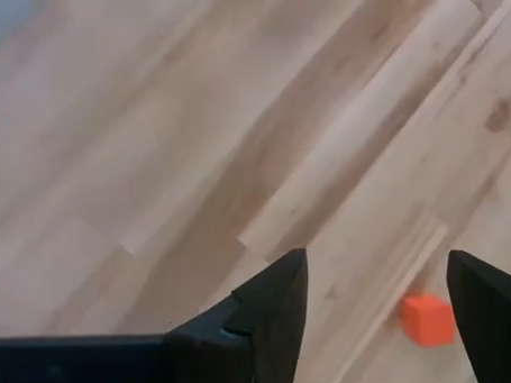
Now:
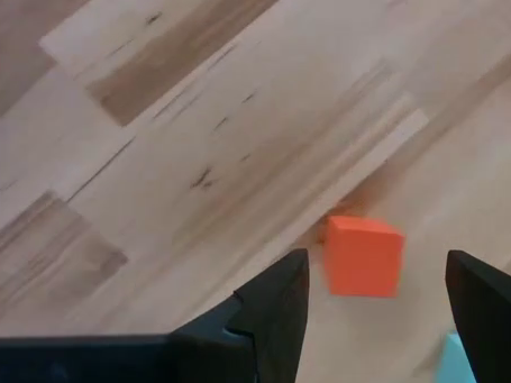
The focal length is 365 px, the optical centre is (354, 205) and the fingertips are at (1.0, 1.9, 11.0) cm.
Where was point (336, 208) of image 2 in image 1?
[406, 292]
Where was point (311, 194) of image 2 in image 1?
[391, 288]
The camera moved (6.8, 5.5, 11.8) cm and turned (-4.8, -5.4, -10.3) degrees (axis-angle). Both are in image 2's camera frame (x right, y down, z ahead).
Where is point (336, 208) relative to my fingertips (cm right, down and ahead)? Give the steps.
Match in image 1: (406, 292)
Lens distortion: small
Corrected for the turn = (406, 292) rotated by (4.8, 5.4, 10.3) degrees = (427, 272)
Parallax in x = 427 - 336 = 91 px
Pixels from centre = 427 - 354 = 73 px
Depth = (focal length * move right - pixels from centre * move ahead) / parallax = (365 * 6.8 - 73 * 11.8) / 91 = (2482 - 861.4) / 91 = 1620.6 / 91 = 17.8 cm
Right of the camera = (x - centre x) * depth / focal length = (336 - 354) * 17.8 / 365 = -0.9 cm
Down from the camera = (y - centre y) * depth / focal length = (208 - 205) * 17.8 / 365 = 0.1 cm
Offset = (right, down, depth) - fingertips = (-0.9, 0.1, 17.8) - (1.0, 1.9, 11.0) = (-1.9, -1.8, 6.8) cm
Would the fingertips close on that exact spot? no
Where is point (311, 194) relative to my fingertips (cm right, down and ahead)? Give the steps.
Match in image 1: (391, 288)
Lens distortion: small
Corrected for the turn = (391, 288) rotated by (4.8, 5.4, 10.3) degrees = (412, 266)
Parallax in x = 412 - 311 = 101 px
Pixels from centre = 412 - 354 = 58 px
Depth = (focal length * move right - pixels from centre * move ahead) / parallax = (365 * 6.8 - 58 * 11.8) / 101 = (2482 - 684.4) / 101 = 1797.6 / 101 = 17.8 cm
Right of the camera = (x - centre x) * depth / focal length = (311 - 354) * 17.8 / 365 = -2.1 cm
Down from the camera = (y - centre y) * depth / focal length = (194 - 205) * 17.8 / 365 = -0.5 cm
Offset = (right, down, depth) - fingertips = (-2.1, -0.5, 17.8) - (1.0, 1.9, 11.0) = (-3.1, -2.4, 6.8) cm
Would the fingertips close on that exact spot? no
